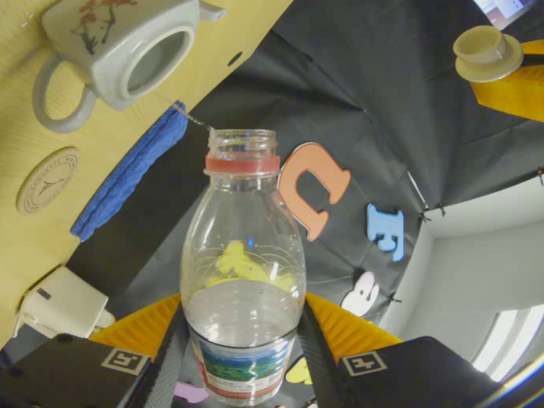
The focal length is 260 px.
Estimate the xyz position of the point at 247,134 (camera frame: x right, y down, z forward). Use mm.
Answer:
(-10, -32, 100)

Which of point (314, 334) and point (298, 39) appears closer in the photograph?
point (314, 334)

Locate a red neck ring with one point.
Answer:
(242,165)

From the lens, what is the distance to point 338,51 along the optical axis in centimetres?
78.5

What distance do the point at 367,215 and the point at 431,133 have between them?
543 millimetres

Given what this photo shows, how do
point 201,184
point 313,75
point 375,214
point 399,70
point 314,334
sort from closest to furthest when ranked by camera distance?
point 314,334 → point 201,184 → point 399,70 → point 313,75 → point 375,214

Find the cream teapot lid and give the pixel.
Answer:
(487, 51)

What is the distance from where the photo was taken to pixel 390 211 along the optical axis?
1207 millimetres

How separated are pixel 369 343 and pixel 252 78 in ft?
2.936

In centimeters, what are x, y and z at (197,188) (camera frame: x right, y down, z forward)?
(-19.5, -4.6, 64.6)

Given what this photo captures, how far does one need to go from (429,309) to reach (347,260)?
196.9cm

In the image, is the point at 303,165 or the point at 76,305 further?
the point at 303,165

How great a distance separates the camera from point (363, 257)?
105.5 centimetres

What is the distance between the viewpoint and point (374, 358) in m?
0.071

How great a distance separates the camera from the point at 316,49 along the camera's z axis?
80.5 centimetres

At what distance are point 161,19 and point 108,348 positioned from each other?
0.133 metres

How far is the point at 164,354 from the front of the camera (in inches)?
3.05

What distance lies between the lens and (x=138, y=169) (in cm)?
39.1

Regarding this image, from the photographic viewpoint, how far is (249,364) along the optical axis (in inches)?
4.12
